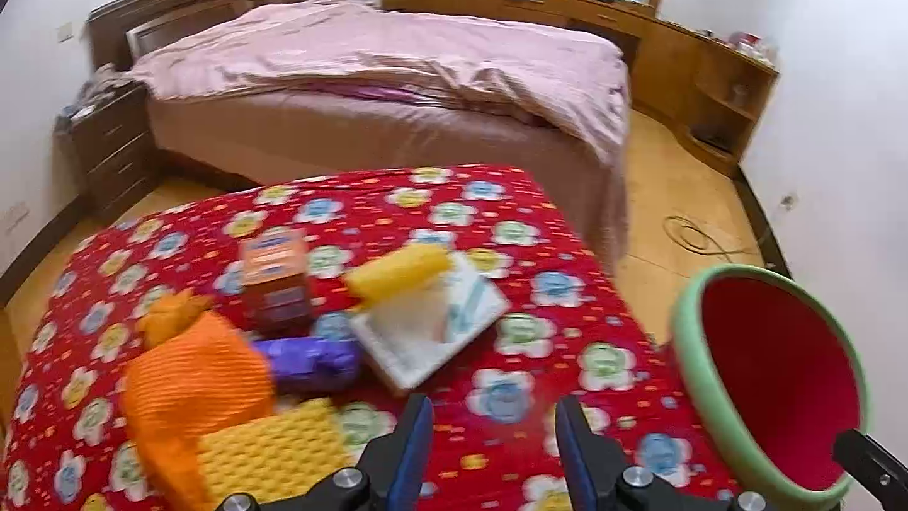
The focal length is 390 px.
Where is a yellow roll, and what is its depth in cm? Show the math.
Location: (403, 273)
Endpoints: (350, 293), (448, 251)
Span in the image = sqrt((448 - 350)**2 + (293 - 251)**2) = 107 px
True span ~ 5.9 cm
Distance from the camera = focal length * true span / span in the image = 390 * 5.9 / 107 = 21.5 cm
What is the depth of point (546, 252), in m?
0.32
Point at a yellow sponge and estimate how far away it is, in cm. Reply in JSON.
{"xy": [271, 456], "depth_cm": 14.8}
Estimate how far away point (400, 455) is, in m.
0.09
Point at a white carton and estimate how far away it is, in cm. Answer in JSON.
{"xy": [429, 324], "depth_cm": 22.0}
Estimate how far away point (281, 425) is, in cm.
16.1
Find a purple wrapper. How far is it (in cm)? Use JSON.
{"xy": [309, 361], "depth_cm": 19.1}
